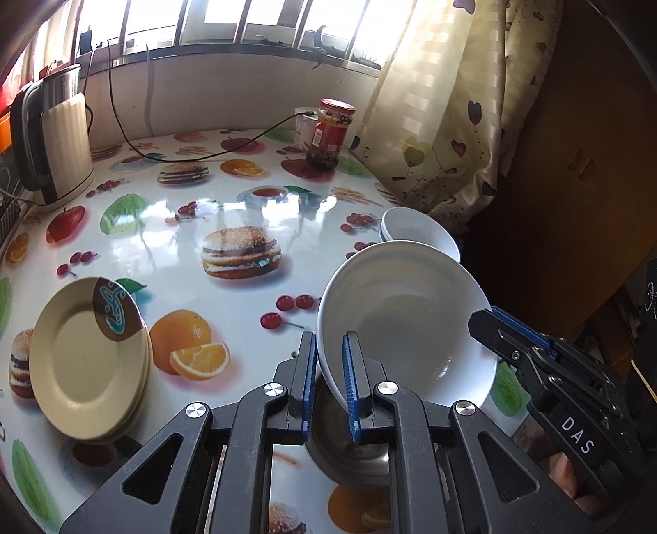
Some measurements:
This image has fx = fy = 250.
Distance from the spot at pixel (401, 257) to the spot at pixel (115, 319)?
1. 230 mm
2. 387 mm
1.
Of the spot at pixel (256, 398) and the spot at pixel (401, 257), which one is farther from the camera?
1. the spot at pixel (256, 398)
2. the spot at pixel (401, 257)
2.
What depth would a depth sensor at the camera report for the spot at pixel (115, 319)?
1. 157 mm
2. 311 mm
1.
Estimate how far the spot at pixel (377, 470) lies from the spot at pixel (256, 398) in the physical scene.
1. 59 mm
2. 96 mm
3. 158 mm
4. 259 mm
3.
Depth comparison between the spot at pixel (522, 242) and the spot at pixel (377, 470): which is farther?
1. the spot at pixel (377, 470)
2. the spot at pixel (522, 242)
2.
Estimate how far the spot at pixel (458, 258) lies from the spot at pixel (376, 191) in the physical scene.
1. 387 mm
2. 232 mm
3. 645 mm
2.
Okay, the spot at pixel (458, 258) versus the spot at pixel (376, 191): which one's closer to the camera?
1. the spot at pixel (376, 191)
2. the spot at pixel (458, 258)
2.
